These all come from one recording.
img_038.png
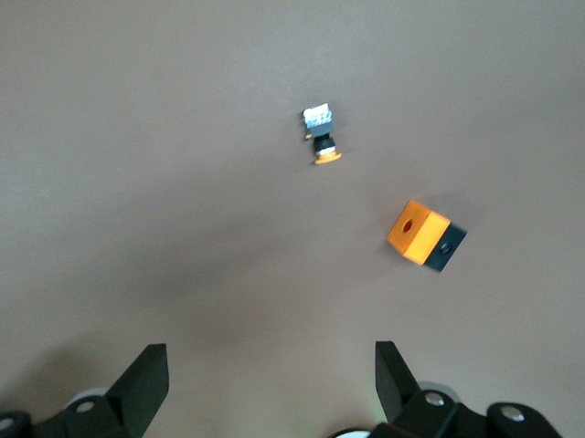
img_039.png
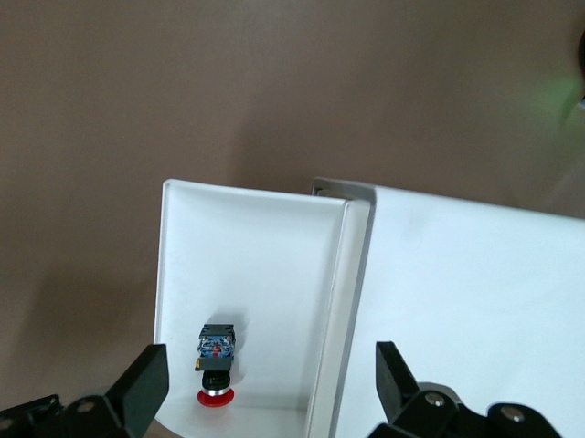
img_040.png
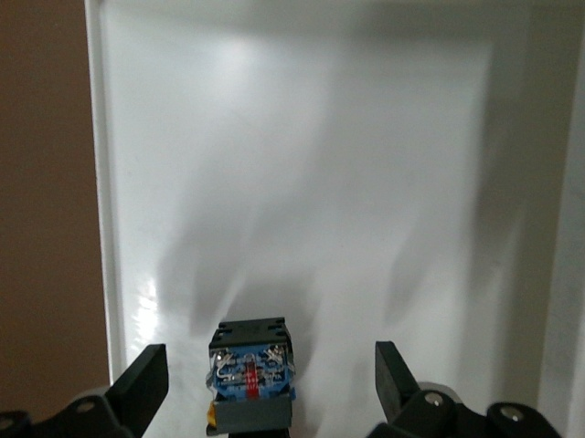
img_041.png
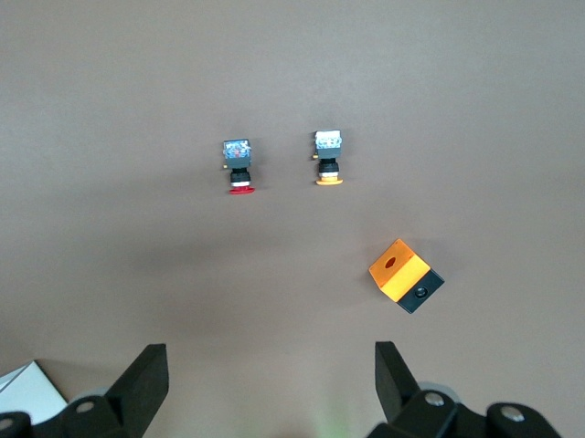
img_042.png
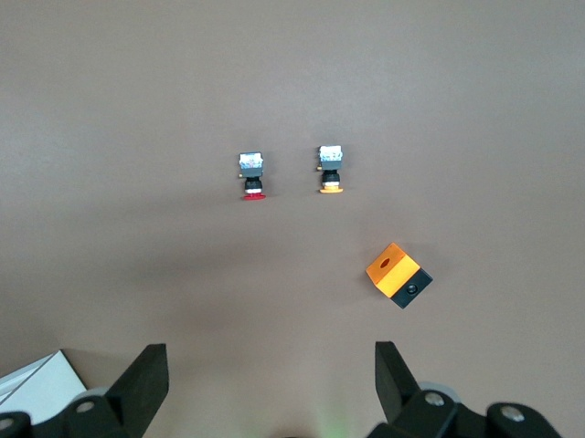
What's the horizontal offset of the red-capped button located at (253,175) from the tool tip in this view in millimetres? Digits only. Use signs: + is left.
+52

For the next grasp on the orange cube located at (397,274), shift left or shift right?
right

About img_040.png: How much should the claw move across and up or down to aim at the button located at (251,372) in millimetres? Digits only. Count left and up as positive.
+7, -2

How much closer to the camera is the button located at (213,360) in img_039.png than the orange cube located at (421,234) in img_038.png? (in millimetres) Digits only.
123

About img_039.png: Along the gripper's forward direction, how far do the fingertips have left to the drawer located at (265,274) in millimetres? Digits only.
222

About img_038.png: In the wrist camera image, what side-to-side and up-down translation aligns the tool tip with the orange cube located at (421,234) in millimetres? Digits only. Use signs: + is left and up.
-188, +3

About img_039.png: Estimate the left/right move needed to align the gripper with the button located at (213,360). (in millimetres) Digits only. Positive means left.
+71

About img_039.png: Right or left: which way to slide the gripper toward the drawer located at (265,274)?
left

